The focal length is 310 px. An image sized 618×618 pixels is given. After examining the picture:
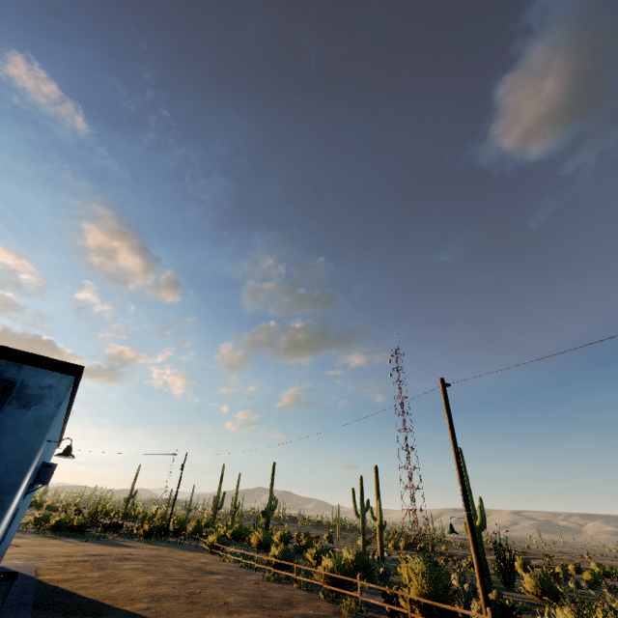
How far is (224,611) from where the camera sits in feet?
31.1

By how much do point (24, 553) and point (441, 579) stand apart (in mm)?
22147

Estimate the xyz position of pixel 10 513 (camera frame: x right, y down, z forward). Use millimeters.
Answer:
(-6604, 4513, 6828)

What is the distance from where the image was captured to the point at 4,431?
617 cm

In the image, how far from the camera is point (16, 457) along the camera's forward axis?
20.1 feet

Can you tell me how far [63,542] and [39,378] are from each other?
28814 millimetres

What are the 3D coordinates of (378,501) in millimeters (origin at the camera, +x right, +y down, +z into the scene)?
(8533, 23808, 38188)

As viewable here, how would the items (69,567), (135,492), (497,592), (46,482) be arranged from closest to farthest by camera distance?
(46,482), (69,567), (497,592), (135,492)

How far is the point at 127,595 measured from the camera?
34.1ft

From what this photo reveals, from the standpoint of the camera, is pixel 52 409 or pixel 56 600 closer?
pixel 52 409

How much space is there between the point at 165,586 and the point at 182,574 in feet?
13.6

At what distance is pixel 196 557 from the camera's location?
923 inches

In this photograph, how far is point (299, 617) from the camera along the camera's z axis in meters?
9.74

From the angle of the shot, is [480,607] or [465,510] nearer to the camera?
[465,510]

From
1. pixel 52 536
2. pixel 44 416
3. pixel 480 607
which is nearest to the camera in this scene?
pixel 44 416

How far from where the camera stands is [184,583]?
1291cm

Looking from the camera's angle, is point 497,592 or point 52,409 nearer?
point 52,409

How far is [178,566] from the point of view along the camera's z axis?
58.3 feet

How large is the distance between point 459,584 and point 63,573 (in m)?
26.3

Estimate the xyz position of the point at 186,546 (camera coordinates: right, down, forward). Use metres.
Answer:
(-12.27, 23.82, 31.05)

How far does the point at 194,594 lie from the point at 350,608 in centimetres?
567

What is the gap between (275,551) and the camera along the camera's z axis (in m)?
20.4

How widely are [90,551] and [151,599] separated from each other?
48.8 ft
